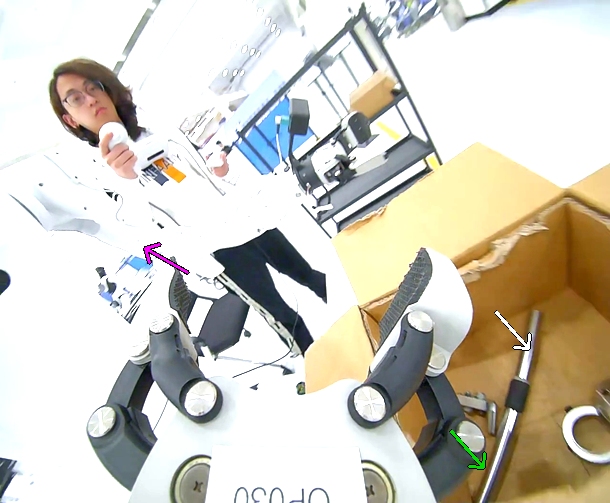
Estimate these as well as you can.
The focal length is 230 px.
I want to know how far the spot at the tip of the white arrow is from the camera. approx. 243 millimetres
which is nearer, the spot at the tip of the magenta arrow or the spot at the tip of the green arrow the spot at the tip of the green arrow
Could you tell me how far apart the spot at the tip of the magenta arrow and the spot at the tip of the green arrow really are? approx. 660 millimetres
